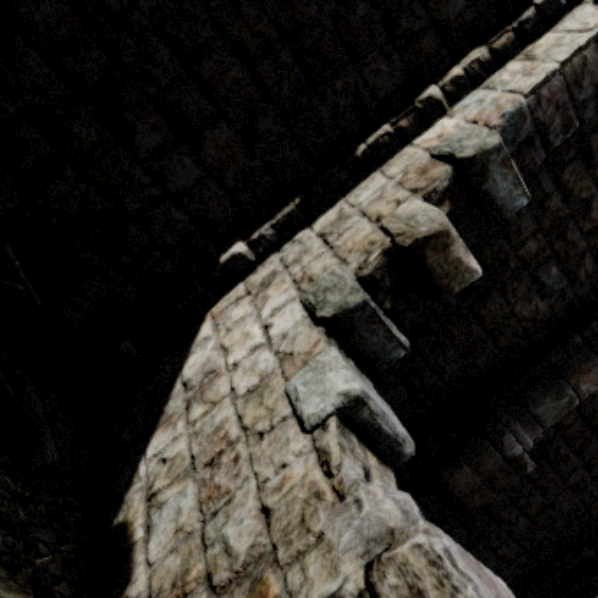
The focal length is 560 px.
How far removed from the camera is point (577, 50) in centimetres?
545

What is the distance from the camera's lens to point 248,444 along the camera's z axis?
4077 millimetres

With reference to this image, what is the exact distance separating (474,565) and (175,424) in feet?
10.2

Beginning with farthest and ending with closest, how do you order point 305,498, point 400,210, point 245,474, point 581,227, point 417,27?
point 581,227 → point 417,27 → point 400,210 → point 245,474 → point 305,498

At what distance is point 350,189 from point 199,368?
8.43 ft

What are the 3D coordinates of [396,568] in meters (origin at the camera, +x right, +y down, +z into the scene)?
(0.46, 1.28, 2.50)

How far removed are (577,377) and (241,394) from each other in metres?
5.70

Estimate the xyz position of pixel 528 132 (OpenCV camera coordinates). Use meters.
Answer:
(2.31, -1.65, 5.62)

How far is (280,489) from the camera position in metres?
3.50

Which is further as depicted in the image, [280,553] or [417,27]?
[417,27]

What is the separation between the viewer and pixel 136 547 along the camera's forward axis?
4044mm

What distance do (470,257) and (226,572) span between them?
3.29 meters

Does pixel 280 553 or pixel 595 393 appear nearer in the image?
pixel 280 553

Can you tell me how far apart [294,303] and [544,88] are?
3208 mm

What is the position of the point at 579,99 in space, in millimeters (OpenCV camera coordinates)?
(2875, -2026, 5692)

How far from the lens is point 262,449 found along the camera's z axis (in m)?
3.92

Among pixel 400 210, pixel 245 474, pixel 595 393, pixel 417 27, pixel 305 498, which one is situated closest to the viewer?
pixel 305 498

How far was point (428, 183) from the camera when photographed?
5.31 meters

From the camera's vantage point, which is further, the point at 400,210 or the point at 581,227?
the point at 581,227

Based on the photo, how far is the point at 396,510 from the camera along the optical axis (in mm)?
2927

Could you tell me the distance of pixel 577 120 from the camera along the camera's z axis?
5.79 m

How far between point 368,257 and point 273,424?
5.78 feet

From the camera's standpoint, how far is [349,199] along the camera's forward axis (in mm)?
6213
